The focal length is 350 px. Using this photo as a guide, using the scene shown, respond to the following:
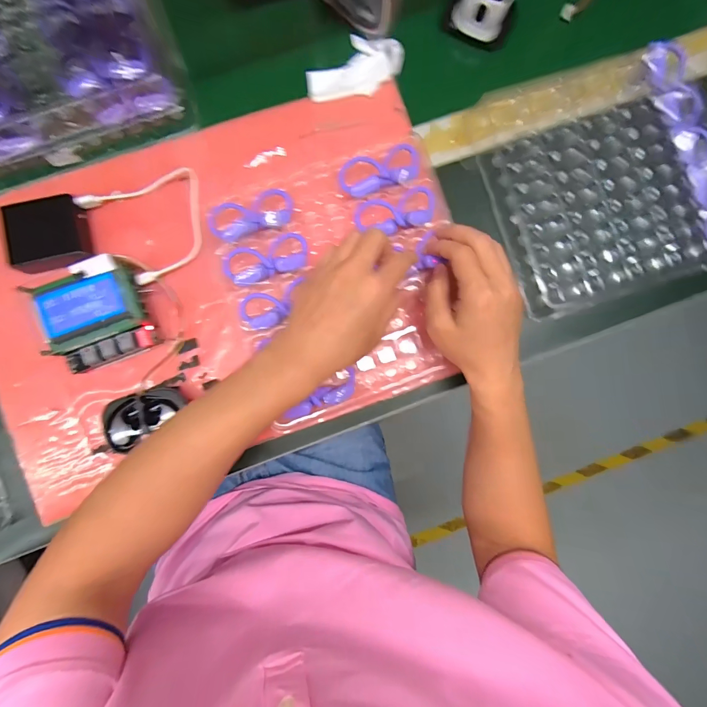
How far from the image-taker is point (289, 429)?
15.69 inches

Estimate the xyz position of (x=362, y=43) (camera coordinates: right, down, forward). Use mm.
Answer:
(10, -354, 403)

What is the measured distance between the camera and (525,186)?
398 millimetres

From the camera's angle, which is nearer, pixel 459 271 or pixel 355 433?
pixel 459 271

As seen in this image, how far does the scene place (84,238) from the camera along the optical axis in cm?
37.9

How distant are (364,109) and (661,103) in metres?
0.328

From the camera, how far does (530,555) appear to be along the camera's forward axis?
360mm

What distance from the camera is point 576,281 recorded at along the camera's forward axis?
1.280 ft

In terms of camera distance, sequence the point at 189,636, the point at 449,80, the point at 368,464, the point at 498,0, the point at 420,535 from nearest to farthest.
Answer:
the point at 189,636
the point at 498,0
the point at 449,80
the point at 368,464
the point at 420,535

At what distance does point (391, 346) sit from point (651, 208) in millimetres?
339

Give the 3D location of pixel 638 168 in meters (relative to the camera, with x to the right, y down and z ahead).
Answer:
(0.323, -0.210, 0.401)

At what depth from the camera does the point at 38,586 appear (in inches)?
9.48

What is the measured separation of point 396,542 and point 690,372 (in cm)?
134.4

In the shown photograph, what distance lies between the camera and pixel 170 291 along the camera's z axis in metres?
0.387

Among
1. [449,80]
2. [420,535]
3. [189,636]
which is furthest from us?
[420,535]

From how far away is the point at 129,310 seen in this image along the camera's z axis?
34.6 centimetres

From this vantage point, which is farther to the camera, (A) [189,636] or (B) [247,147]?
(B) [247,147]

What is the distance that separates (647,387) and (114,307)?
1.614 meters

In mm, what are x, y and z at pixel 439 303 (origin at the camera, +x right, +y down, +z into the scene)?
(83, -48, 341)

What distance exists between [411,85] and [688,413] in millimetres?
1507

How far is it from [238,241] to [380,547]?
38.5 centimetres

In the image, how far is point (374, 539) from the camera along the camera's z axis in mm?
430

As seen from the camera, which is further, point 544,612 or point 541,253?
point 541,253
